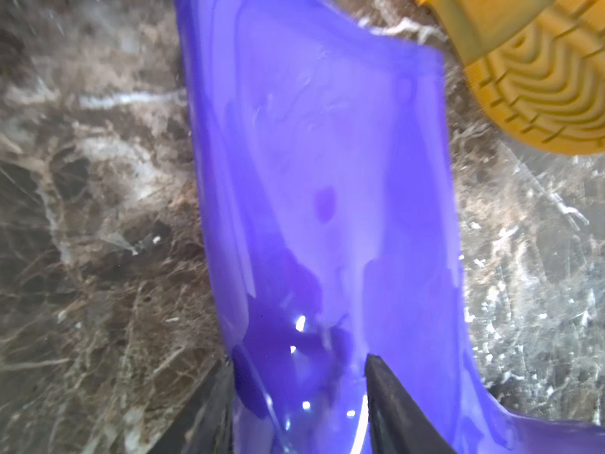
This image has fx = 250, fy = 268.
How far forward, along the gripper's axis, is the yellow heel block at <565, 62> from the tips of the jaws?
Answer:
Approximately 13.1 cm
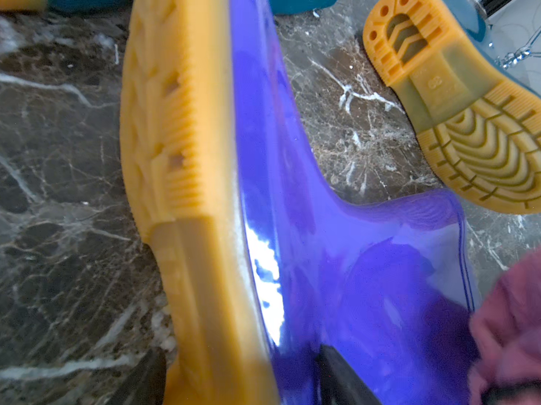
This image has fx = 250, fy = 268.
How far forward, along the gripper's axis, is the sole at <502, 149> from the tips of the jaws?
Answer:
Approximately 16.1 cm
